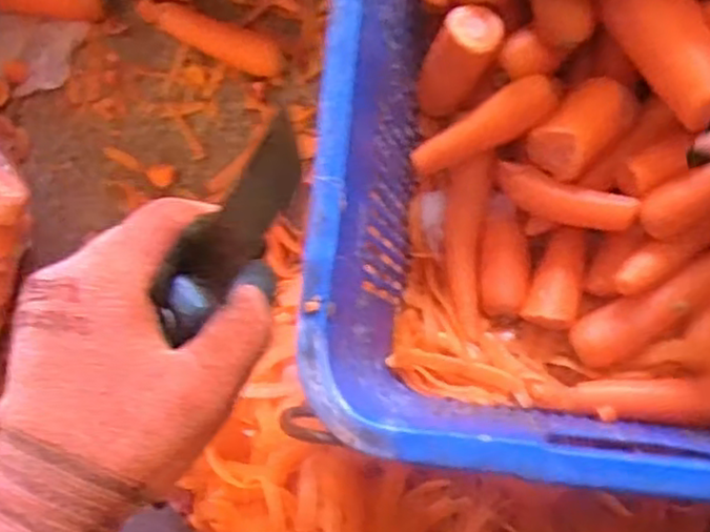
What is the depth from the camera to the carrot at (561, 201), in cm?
61.6
